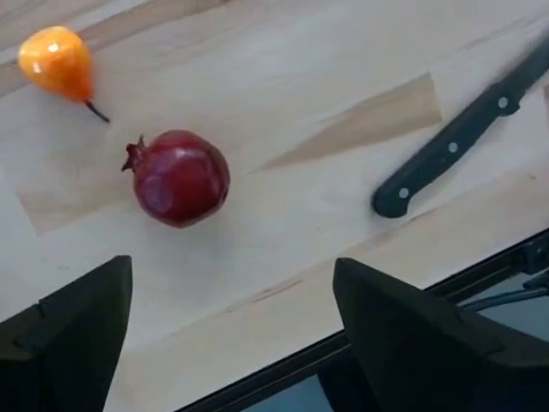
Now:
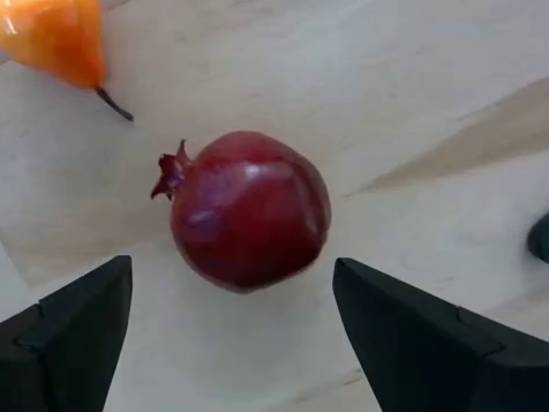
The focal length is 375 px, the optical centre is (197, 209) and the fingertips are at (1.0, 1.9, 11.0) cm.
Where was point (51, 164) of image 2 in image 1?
[56, 150]
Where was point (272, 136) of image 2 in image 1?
[195, 133]
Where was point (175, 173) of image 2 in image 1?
[137, 155]
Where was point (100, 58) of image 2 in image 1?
[89, 84]
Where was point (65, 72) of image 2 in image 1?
[66, 93]
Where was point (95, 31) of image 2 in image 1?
[86, 69]
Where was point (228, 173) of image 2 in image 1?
[167, 155]
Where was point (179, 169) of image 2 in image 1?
[139, 153]
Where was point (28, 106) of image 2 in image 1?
[41, 113]
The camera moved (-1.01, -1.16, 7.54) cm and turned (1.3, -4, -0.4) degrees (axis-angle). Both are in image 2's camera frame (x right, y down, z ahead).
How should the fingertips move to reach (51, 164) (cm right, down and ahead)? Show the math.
Same point in image 1: (56, 150)
Lens distortion: small
Corrected for the turn = (56, 150) rotated by (-1.3, 4, 0.4) degrees = (86, 159)
Disparity in x = 86 - 51 = 35 px
Pixels from centre = 86 - 197 = -111 px
Depth = (focal length * move right - pixels from centre * move ahead) / disparity = (375 * (-1.01) - (-111) * 7.54) / 35 = (-378.75 - (-836.94)) / 35 = 458.19 / 35 = 13.1 cm
Right of the camera = (x - centre x) * depth / focal length = (51 - 197) * 13.1 / 375 = -5.1 cm
Down from the camera = (y - centre y) * depth / focal length = (164 - 209) * 13.1 / 375 = -1.6 cm
From the fingertips = (right, down, depth) - fingertips = (-5.1, -1.6, 13.1) - (1.0, 1.9, 11.0) = (-6.1, -3.5, 2.1) cm
Would the fingertips close on that exact spot? no
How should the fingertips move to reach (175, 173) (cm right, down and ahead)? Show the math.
Same point in image 1: (137, 155)
Lens distortion: small
Corrected for the turn = (137, 155) rotated by (-1.3, 4, 0.4) degrees = (164, 164)
Disparity in x = 164 - 175 = -11 px
Pixels from centre = 164 - 197 = -33 px
Depth = (focal length * move right - pixels from centre * move ahead) / disparity = (375 * (-1.01) - (-33) * 7.54) / (-11) = (-378.75 - (-248.82)) / (-11) = -129.93 / (-11) = 11.8 cm
Right of the camera = (x - centre x) * depth / focal length = (175 - 197) * 11.8 / 375 = -0.7 cm
Down from the camera = (y - centre y) * depth / focal length = (173 - 209) * 11.8 / 375 = -1.1 cm
From the fingertips = (right, down, depth) - fingertips = (-0.7, -1.1, 11.8) - (1.0, 1.9, 11.0) = (-1.7, -3.0, 0.8) cm
Would the fingertips close on that exact spot? no
